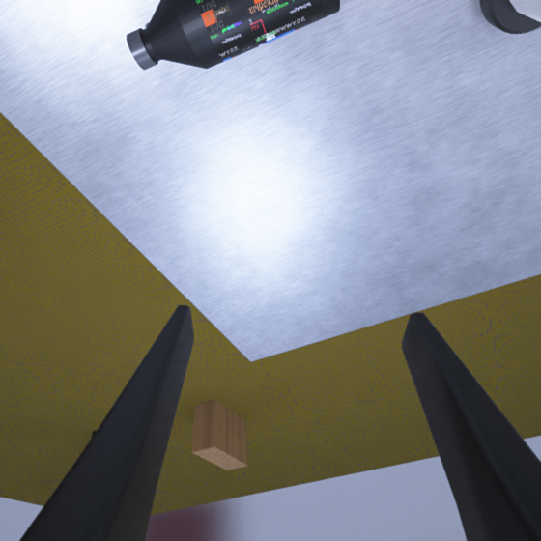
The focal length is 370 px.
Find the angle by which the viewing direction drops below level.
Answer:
44 degrees
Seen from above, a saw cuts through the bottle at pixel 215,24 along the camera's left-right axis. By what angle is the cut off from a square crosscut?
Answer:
74 degrees
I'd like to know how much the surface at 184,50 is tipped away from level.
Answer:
35 degrees
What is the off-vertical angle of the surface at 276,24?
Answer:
57 degrees
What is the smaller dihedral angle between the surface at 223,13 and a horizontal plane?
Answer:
9 degrees
